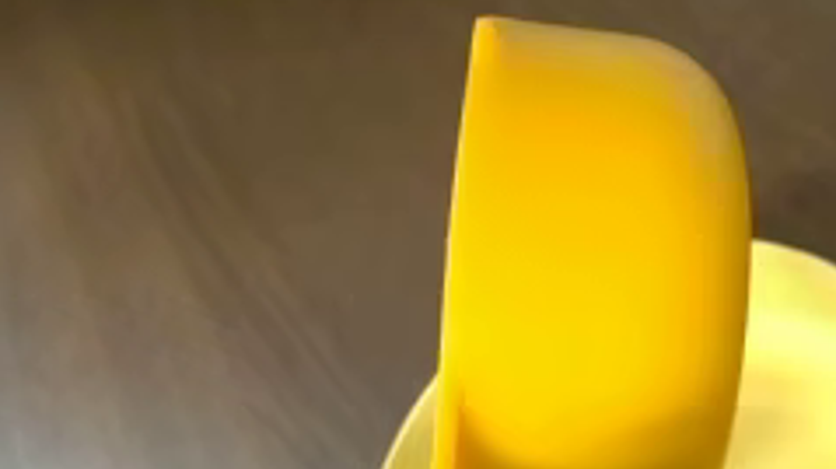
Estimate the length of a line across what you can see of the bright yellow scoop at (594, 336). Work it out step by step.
Physical size ~ 2.7 cm
Edges: (442, 325), (742, 348)
Size in the image = sqrt((742 - 442)**2 + (348 - 325)**2) = 301 px
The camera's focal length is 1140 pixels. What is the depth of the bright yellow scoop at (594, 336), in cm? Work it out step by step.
Depth = focal length * physical size / size in the image = 1140 * 2.7 / 301 = 10.2 cm
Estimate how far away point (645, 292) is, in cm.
9.8
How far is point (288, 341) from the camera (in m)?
0.422
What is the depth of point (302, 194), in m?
0.473
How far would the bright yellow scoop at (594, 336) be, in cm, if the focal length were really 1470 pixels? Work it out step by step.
Depth = focal length * physical size / size in the image = 1470 * 2.7 / 301 = 13.2 cm
